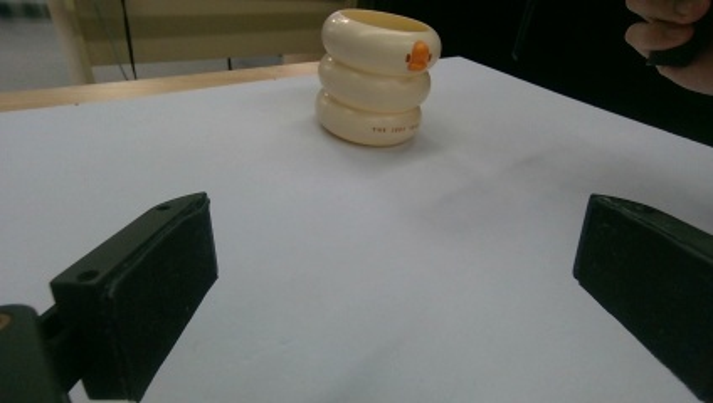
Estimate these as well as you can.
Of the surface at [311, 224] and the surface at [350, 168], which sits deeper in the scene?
the surface at [350, 168]

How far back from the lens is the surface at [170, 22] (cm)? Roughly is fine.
136 centimeters

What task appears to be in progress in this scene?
A gripper with open jaws appears to be approaching a cream-coloured ringed container, possibly to grasp it.

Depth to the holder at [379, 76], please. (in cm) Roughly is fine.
30 centimeters

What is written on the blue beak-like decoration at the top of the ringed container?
The beak-like decoration is orange, not blue.

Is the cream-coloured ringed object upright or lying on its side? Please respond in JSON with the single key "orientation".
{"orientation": "upright"}

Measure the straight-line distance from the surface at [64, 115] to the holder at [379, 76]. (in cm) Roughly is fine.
26 centimeters

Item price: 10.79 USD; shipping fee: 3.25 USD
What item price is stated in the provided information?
10.79 USD

